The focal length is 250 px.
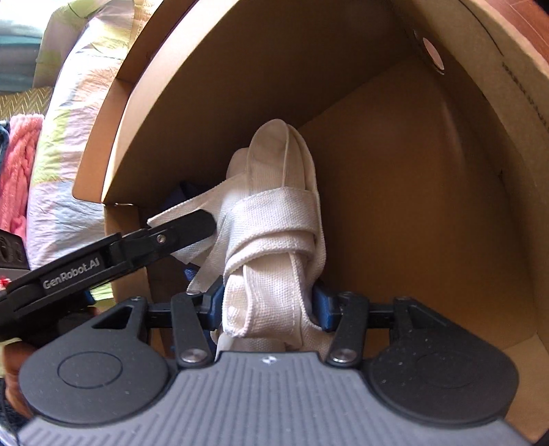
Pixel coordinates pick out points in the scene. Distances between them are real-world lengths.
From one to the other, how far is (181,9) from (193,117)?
0.738ft

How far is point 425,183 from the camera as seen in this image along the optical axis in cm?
12.5

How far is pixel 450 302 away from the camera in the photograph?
110 mm

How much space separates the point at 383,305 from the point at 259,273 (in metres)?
0.05

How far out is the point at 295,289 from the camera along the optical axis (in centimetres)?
10.2

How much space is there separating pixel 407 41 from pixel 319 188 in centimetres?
11.7

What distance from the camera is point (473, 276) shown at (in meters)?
0.10

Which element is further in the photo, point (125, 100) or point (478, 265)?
point (125, 100)

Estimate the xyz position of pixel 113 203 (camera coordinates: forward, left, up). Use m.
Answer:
(0.215, 0.148, 0.015)

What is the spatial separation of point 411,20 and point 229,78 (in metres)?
0.11

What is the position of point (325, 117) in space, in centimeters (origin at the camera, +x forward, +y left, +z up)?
(16.9, -4.1, 7.2)

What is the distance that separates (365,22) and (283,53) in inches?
1.94

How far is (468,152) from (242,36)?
0.435 ft

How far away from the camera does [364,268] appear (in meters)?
0.15

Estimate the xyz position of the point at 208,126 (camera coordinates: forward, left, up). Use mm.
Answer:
(156, 38, 60)

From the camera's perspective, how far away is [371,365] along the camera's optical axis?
0.165 feet

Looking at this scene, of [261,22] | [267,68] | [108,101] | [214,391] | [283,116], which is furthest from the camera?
[108,101]

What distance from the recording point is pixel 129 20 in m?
0.48

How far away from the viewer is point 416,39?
102 millimetres

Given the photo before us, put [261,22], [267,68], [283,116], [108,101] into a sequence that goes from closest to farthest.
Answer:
[261,22]
[267,68]
[283,116]
[108,101]

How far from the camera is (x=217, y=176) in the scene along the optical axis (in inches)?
8.27

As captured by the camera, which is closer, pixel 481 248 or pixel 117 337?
pixel 117 337

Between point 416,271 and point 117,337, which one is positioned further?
point 416,271
